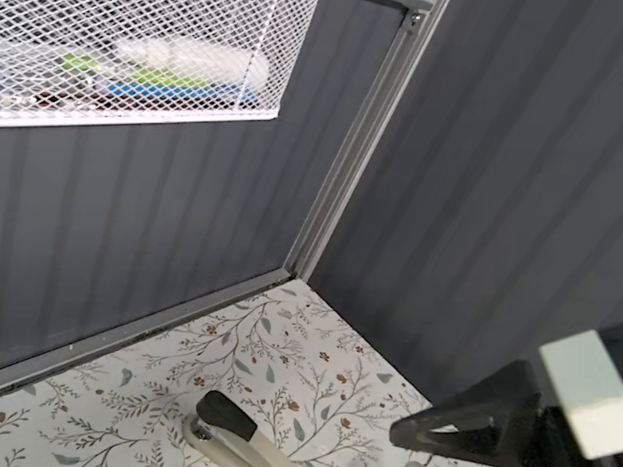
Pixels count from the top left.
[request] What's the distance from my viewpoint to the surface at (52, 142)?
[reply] Roughly 17.3 inches.
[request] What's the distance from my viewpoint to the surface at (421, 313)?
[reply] Roughly 33.3 inches.
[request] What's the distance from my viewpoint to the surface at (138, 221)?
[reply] Roughly 23.0 inches.
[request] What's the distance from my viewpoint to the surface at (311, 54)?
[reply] Roughly 25.6 inches.
